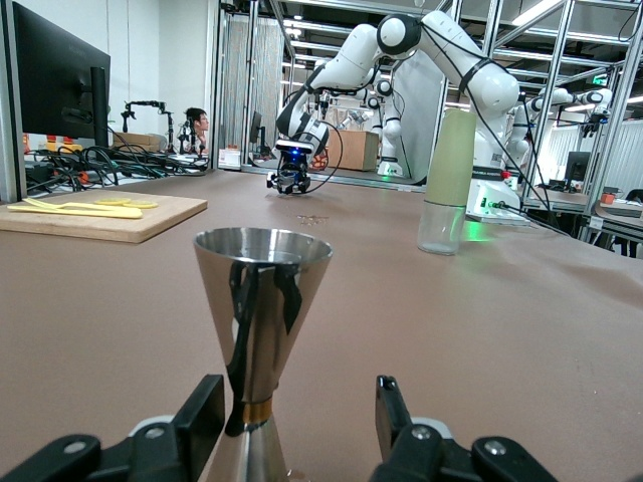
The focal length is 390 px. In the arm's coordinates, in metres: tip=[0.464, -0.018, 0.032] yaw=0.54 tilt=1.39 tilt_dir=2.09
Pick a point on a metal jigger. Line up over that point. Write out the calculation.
Metal jigger: at (262, 275)
Where the gripper would land: (300, 392)
Gap right in the image ≈ -0.014 m
Gap up in the image ≈ -0.035 m, after correcting for the viewing angle (in raw pixels, the point is above the landing spot)
Image right, in the arm's axes = (cos(yaw), sin(yaw)) = (cos(0.54), sin(0.54)) = (0.858, 0.514)
Image up, in the arm's axes = (-sin(yaw), cos(yaw)) = (-0.514, 0.858)
Move = gap right × image right + gap up × image up = -0.014 × (0.858, 0.514) + (-0.035) × (-0.514, 0.858) = (0.006, -0.037) m
New position = tip + move = (0.464, -0.018) + (0.006, -0.037) = (0.470, -0.055) m
Length of the move = √(0.006² + (-0.037)²) = 0.037 m
Already lined up (within 0.02 m)? 0.037 ≥ 0.02, so no
